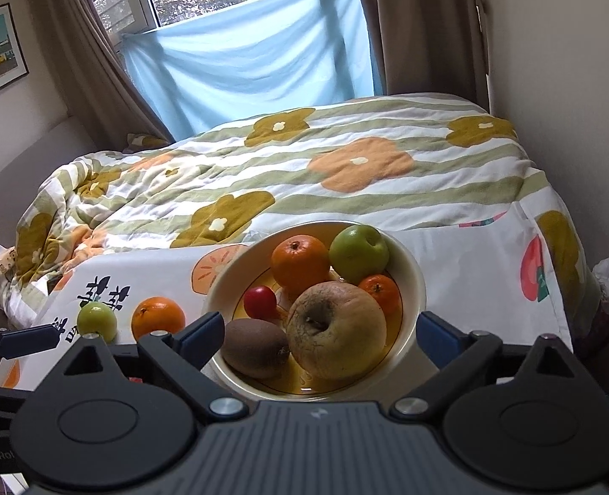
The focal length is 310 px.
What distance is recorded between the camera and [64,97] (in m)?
1.308

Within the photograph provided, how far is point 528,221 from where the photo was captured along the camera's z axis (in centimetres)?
26.4

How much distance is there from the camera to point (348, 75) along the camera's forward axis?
1387mm

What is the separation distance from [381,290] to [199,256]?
25.9 centimetres

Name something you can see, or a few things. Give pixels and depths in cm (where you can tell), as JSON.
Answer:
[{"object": "green apple", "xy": [358, 253], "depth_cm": 27.1}, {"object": "cream bowl", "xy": [415, 276], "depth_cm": 25.4}, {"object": "cherry tomato", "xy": [260, 302], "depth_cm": 28.5}, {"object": "big wrinkled apple", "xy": [334, 331], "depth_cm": 19.9}, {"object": "kiwi", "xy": [254, 348], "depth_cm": 23.5}, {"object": "small mandarin", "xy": [381, 293]}]

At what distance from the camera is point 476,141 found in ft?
2.462

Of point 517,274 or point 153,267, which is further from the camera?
point 153,267

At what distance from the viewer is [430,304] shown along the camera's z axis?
0.267 meters

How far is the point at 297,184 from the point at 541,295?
0.690 meters

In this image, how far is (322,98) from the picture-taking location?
1.474 metres

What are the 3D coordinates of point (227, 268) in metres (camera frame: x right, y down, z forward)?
(-0.080, 0.021, 0.321)

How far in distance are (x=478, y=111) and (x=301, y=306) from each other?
3.579ft

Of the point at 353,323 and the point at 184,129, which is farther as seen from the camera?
the point at 184,129

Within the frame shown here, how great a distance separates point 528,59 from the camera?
69.5cm

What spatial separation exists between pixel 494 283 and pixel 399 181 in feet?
1.693

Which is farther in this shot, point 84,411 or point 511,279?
point 511,279

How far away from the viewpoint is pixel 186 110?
156.7cm

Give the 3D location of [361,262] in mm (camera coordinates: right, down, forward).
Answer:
(50, 13, 271)
